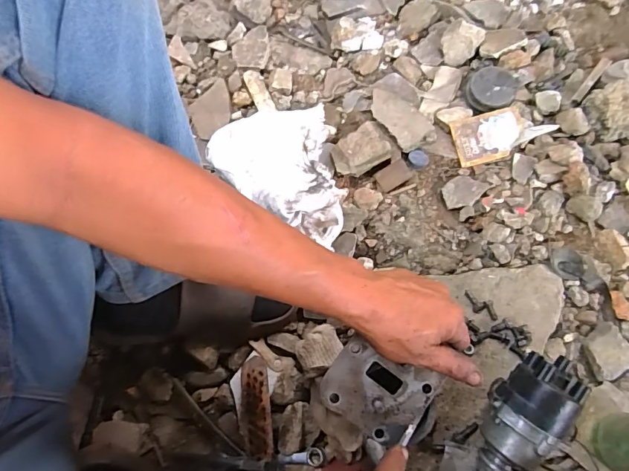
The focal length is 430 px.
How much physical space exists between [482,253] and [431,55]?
0.338 meters

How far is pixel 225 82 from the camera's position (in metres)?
0.709

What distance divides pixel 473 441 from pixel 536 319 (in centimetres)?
16.5

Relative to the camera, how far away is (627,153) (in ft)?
2.011

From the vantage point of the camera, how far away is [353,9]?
2.435ft

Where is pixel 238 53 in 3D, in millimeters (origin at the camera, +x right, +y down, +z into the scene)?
(-129, -308, 724)

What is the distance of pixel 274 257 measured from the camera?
31.4 centimetres

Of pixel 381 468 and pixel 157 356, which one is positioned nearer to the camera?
pixel 381 468

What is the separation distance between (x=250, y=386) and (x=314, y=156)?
0.986 ft

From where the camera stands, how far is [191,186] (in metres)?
0.280

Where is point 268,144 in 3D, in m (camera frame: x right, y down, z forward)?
(-0.058, -0.115, 0.543)

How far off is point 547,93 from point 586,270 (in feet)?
0.919

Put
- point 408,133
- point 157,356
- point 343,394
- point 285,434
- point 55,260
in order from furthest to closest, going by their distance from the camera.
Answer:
point 408,133 > point 157,356 > point 285,434 > point 343,394 > point 55,260

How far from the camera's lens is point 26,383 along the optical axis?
352 mm

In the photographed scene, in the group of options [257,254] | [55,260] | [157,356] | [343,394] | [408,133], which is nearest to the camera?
[257,254]

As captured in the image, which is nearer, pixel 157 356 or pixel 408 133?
pixel 157 356

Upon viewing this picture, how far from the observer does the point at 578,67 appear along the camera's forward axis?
2.206 ft

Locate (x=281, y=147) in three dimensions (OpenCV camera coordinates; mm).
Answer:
(-42, -111, 542)

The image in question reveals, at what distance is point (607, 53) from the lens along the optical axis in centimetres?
67.7

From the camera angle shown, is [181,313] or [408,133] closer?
[181,313]

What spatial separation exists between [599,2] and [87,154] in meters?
0.842

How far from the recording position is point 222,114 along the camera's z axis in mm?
664

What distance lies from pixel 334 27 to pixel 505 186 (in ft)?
1.244
